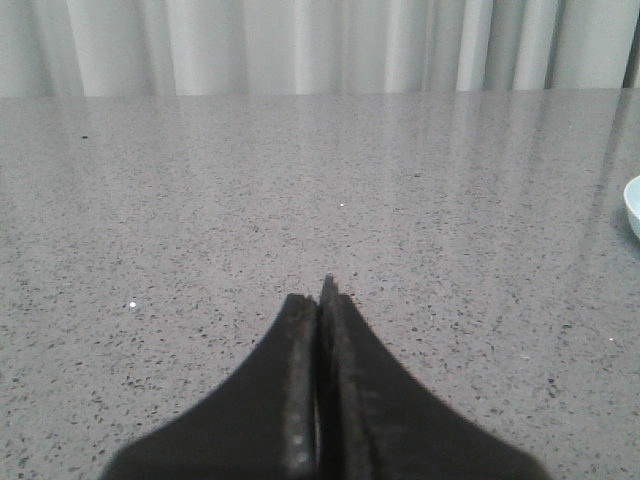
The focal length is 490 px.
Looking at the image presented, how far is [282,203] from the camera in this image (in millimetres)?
369

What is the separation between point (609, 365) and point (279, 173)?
28.9 centimetres

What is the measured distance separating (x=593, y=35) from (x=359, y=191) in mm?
542

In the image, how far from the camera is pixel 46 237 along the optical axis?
12.80 inches

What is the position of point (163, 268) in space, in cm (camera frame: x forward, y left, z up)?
(28.8, 9.2, -3.0)

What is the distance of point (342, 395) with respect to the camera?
79 millimetres

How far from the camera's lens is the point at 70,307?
0.254 meters

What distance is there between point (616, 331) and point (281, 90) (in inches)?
23.53

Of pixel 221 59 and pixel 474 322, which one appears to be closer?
pixel 474 322

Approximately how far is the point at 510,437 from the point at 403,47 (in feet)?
2.036

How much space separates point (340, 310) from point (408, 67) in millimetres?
673

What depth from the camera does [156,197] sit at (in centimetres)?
38.3

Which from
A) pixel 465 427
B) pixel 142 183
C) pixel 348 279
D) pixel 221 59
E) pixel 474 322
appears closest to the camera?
pixel 465 427

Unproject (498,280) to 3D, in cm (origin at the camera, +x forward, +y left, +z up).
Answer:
(27.2, -9.8, -3.5)

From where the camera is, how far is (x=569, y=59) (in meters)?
0.736

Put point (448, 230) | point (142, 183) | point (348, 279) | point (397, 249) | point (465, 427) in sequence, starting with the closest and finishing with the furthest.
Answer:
point (465, 427), point (348, 279), point (397, 249), point (448, 230), point (142, 183)

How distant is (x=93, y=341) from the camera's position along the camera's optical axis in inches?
9.04

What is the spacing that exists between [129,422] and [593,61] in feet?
2.553

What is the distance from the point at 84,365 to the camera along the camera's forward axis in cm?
21.5

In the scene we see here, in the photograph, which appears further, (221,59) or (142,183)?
(221,59)

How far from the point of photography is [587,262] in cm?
28.6

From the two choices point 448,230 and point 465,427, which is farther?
point 448,230

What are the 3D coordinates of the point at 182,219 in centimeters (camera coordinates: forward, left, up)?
(34.7, 9.8, -0.1)
